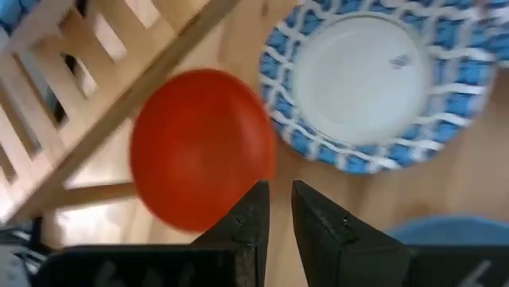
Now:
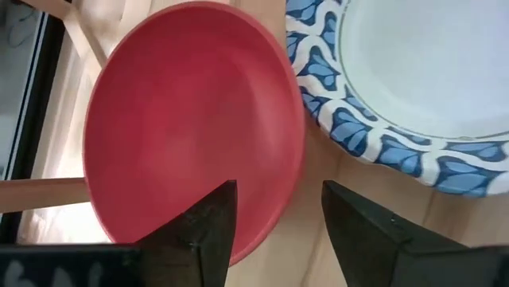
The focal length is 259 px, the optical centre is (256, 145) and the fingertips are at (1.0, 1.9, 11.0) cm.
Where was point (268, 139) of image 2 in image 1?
[252, 152]
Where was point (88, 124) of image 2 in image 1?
[132, 146]
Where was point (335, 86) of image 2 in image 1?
[291, 115]
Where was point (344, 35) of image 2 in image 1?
[296, 81]
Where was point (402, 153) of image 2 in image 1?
[329, 154]
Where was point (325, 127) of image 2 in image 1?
[287, 142]
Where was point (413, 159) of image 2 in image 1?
[334, 157]
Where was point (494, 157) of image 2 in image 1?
[371, 153]
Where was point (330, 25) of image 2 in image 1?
[287, 76]
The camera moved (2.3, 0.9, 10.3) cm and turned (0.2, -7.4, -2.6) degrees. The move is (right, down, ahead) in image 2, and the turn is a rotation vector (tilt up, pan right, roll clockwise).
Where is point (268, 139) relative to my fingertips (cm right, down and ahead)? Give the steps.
Same point in image 1: (252, 152)
Lens distortion: small
Corrected for the turn = (252, 152) rotated by (-0.2, 7.4, 2.6) degrees = (285, 154)
Parallax in x = 285 − 268 = 17 px
Pixels from centre = 285 − 256 = 29 px
Depth = (focal length × move right − pixels from centre × move ahead) ÷ parallax = (259 × 2.3 − 29 × 10.3) ÷ 17 = (595.7 − 298.7) ÷ 17 = 297 ÷ 17 = 17.5 cm
Right of the camera = (x − centre x) × depth ÷ focal length = (268 − 256) × 17.5 ÷ 259 = 0.8 cm
Down from the camera = (y − centre y) × depth ÷ focal length = (139 − 145) × 17.5 ÷ 259 = -0.4 cm
Offset = (right, down, depth) − fingertips = (0.8, -0.4, 17.5) − (1.0, 1.9, 11.0) = (-0.2, -2.3, 6.5) cm
Would the fingertips close on that exact spot? no
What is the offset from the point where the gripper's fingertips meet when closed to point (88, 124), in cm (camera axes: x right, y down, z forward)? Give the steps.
Same point in image 1: (132, 146)
Lens distortion: small
Corrected for the turn = (132, 146) rotated by (-0.2, 7.4, 2.6) degrees = (171, 142)
Parallax in x = 171 − 88 = 83 px
Pixels from centre = 171 − 256 = -85 px
Depth = (focal length × move right − pixels from centre × move ahead) ÷ parallax = (259 × 2.3 − (-85) × 10.3) ÷ 83 = (595.7 − (-875.5)) ÷ 83 = 1471.2 ÷ 83 = 17.7 cm
Right of the camera = (x − centre x) × depth ÷ focal length = (88 − 256) × 17.7 ÷ 259 = -11.5 cm
Down from the camera = (y − centre y) × depth ÷ focal length = (124 − 145) × 17.7 ÷ 259 = -1.4 cm
Offset = (right, down, depth) − fingertips = (-11.5, -1.4, 17.7) − (1.0, 1.9, 11.0) = (-12.5, -3.3, 6.7) cm
Would the fingertips close on that exact spot? no
